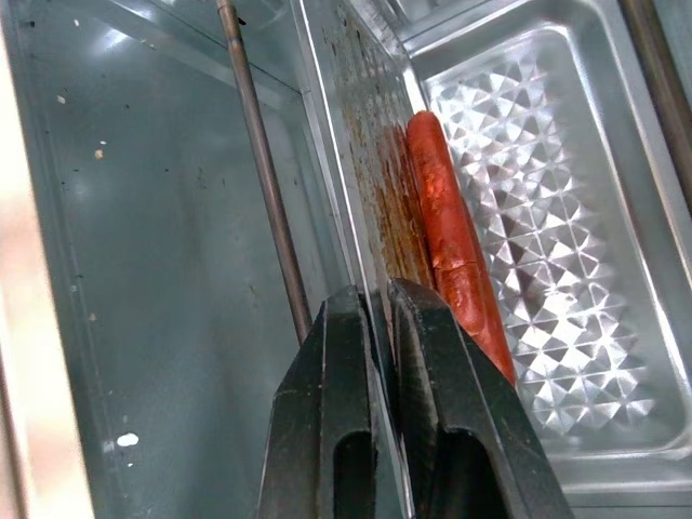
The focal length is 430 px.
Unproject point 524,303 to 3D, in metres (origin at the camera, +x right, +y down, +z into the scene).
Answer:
(0.092, 0.022, 0.213)

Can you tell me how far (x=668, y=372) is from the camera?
19.4cm

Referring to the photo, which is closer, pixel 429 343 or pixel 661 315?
pixel 429 343

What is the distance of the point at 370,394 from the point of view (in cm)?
6.5

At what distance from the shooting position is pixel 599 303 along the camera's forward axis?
20.5 centimetres

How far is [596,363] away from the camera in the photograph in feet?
0.670

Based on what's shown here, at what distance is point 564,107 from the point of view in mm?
212

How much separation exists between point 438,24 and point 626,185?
0.121 metres

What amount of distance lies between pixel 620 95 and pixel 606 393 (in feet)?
0.455

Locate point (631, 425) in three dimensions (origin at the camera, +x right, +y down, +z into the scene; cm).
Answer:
(13.8, 7.9, 20.0)

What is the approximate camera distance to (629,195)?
198 mm

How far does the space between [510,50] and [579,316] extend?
0.462 feet

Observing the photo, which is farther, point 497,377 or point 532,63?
point 532,63

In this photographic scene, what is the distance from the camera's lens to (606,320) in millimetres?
204

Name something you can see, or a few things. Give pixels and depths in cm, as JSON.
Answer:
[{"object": "red sausage", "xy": [447, 231], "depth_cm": 17.0}, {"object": "silvery sausage tray", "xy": [508, 216], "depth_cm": 21.9}]

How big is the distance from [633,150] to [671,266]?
0.054 metres

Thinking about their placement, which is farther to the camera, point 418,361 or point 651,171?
point 651,171

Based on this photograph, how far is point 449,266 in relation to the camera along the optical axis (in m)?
0.162
